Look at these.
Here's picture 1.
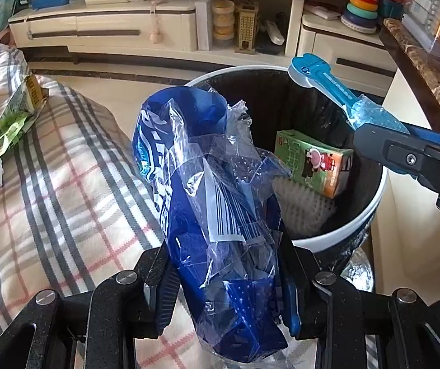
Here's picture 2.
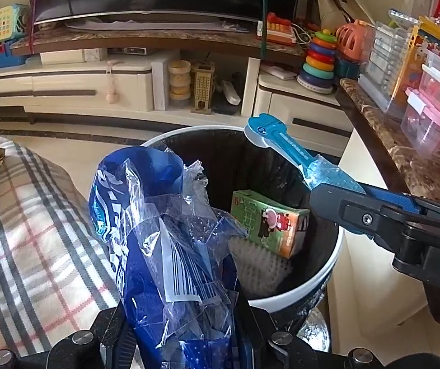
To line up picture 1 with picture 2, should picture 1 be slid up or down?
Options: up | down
down
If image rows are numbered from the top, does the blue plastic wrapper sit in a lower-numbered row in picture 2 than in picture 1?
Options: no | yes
no
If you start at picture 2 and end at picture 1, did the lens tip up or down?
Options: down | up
down
